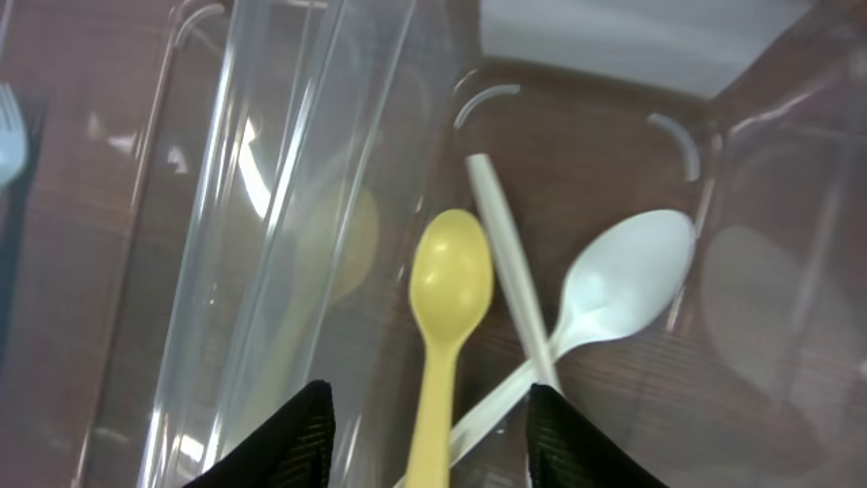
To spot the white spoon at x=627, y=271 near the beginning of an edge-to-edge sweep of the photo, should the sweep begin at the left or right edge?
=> Right
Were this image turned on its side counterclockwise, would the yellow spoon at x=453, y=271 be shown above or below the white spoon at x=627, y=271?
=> Below
